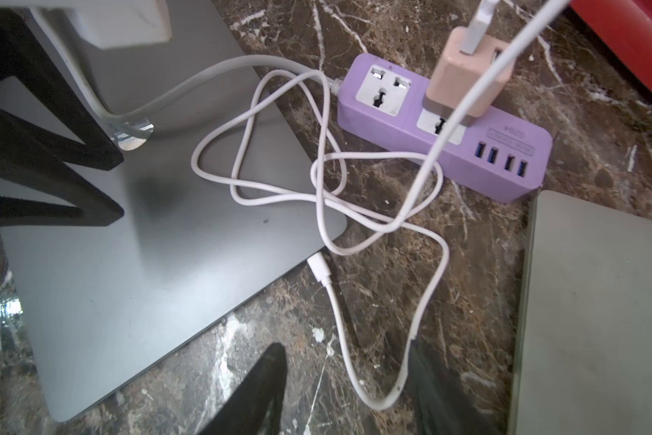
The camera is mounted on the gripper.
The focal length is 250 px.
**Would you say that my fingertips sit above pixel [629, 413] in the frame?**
yes

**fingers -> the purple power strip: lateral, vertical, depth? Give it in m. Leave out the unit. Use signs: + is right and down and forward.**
0.106, -0.041, 0.111

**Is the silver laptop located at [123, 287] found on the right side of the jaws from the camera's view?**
no

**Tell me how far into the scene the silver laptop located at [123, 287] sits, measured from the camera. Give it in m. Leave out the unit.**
0.166

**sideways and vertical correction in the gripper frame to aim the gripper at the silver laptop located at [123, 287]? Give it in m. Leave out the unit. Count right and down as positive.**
-0.152, 0.028

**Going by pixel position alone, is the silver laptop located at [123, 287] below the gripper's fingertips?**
no

